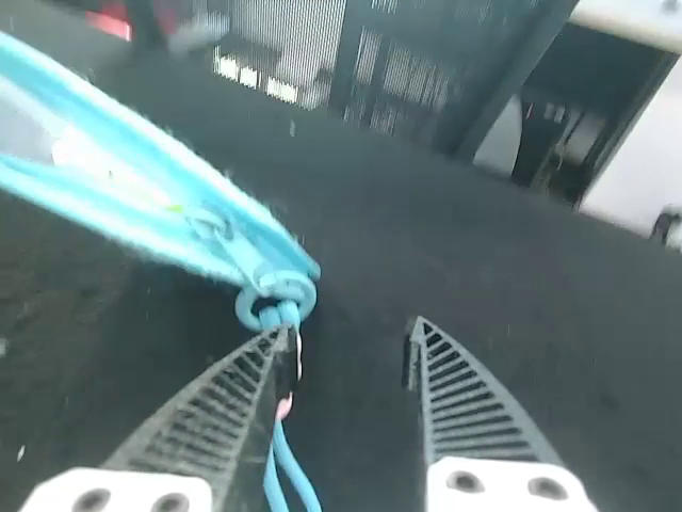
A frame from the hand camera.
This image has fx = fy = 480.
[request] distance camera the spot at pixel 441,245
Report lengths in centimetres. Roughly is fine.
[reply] 35 centimetres
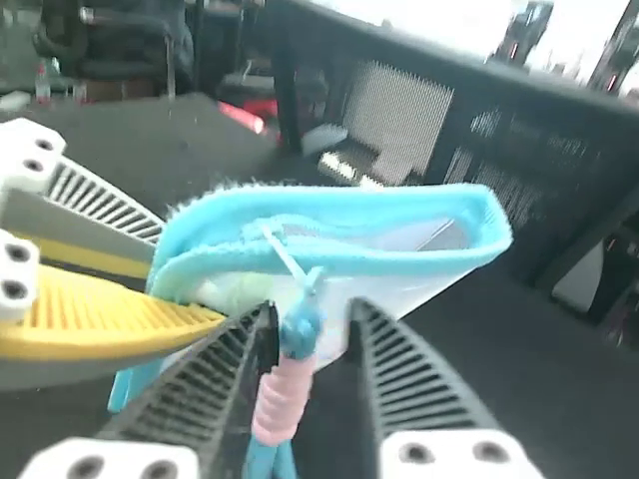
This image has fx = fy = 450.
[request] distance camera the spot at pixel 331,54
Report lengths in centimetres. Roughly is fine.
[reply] 52 centimetres
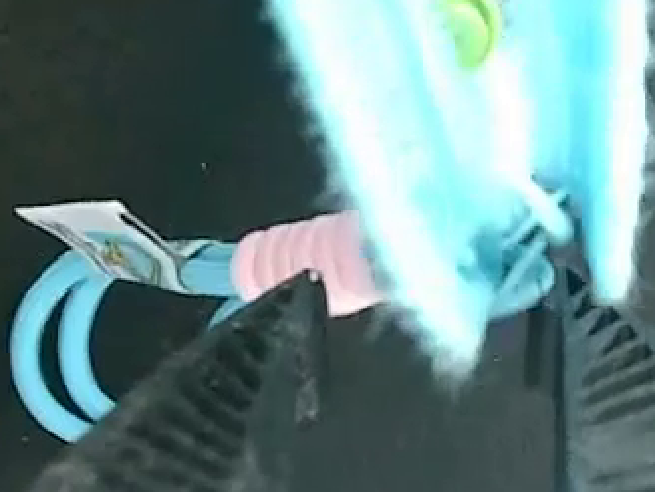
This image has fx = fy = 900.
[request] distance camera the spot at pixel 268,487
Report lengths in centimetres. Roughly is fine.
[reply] 11 centimetres
